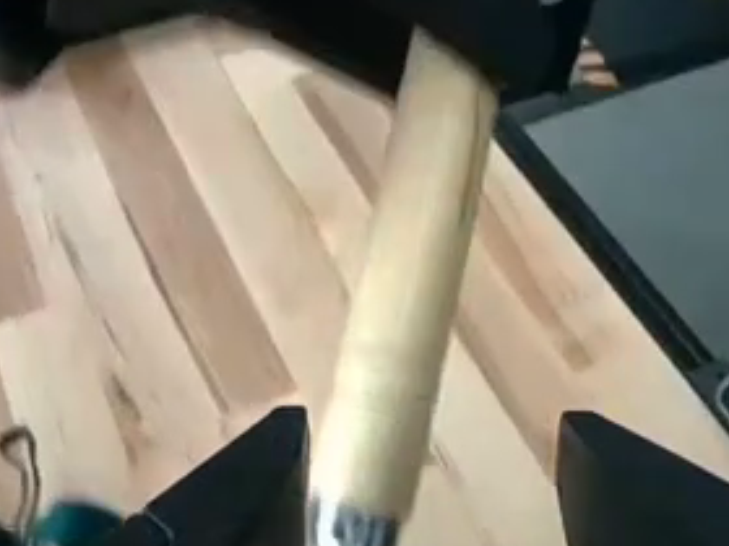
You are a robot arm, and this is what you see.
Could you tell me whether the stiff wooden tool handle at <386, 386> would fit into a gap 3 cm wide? yes
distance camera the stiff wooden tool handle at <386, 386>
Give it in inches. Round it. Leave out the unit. 5
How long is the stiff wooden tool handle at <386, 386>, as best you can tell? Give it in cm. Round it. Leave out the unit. 7
